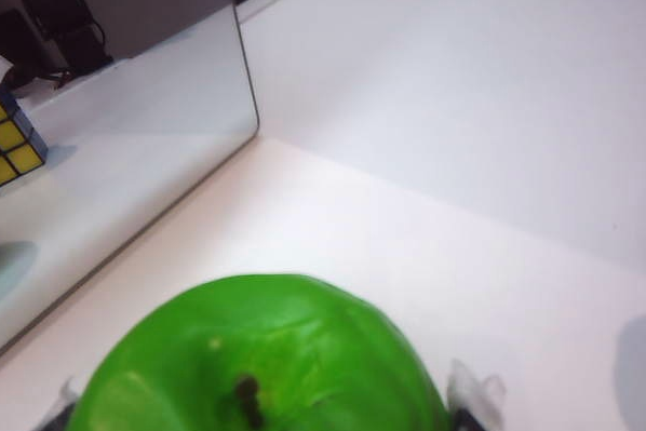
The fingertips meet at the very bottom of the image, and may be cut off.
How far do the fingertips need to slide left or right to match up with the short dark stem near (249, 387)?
0.2 centimetres left

